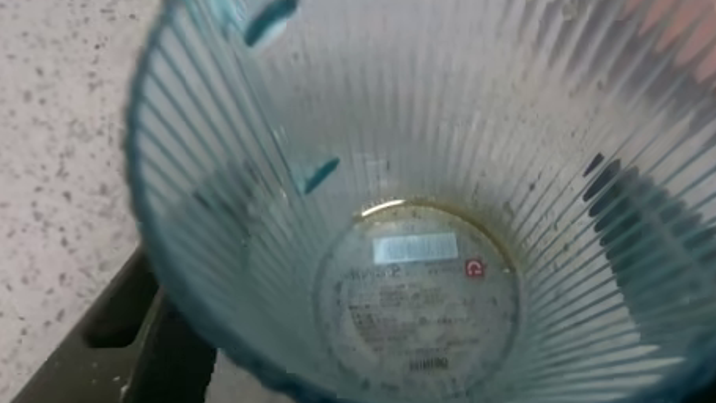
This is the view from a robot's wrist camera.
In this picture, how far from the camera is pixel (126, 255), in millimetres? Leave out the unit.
173

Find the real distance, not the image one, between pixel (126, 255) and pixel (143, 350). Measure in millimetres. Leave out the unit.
108

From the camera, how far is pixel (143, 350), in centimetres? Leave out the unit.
7.5

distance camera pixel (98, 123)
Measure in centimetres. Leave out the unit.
19.7

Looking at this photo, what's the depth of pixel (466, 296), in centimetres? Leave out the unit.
14.9

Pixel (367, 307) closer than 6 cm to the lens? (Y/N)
N.

